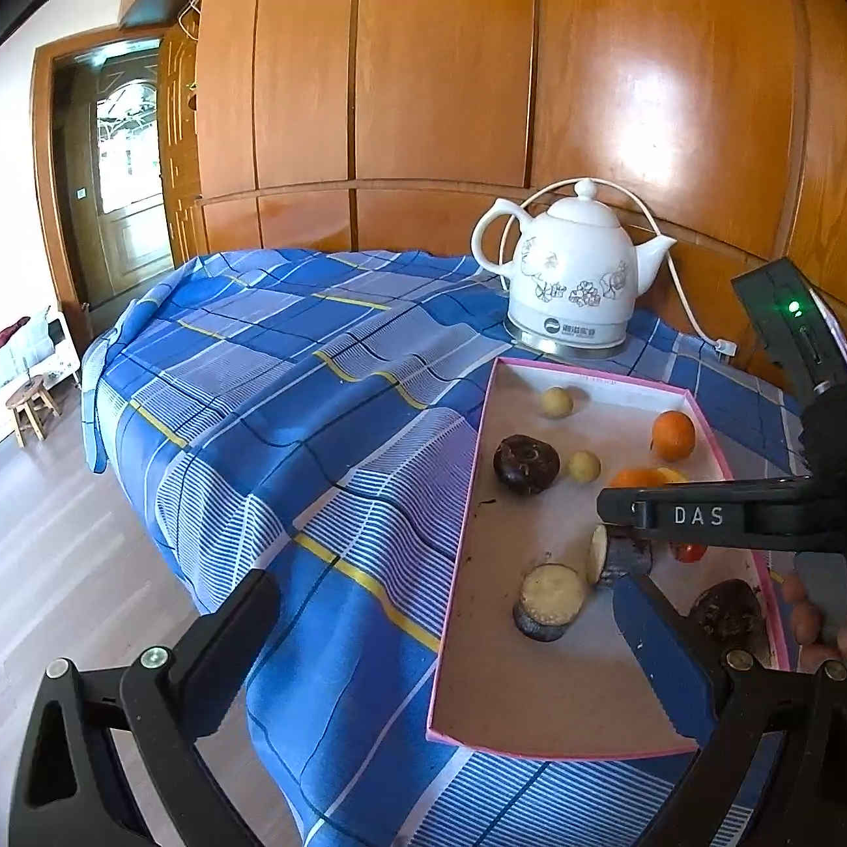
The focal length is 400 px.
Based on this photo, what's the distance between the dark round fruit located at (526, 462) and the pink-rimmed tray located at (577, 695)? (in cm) 14.3 cm
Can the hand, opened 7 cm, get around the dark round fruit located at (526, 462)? yes
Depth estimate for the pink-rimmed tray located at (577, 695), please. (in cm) 16.3 cm
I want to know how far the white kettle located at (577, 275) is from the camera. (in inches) 14.3 in
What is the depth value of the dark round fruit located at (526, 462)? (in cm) 25.1 cm
